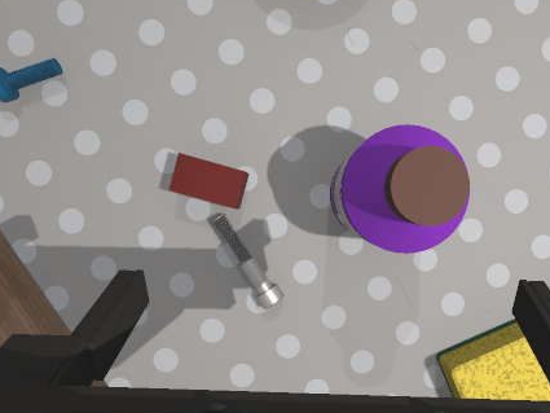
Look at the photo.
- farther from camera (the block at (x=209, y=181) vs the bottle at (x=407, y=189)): the block
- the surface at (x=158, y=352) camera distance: 30.3 centimeters
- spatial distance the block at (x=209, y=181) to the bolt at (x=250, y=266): 5.6 centimeters
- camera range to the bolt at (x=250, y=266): 28.7 centimeters
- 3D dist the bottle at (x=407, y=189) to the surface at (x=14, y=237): 25.0 centimeters
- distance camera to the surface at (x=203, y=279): 30.1 centimeters
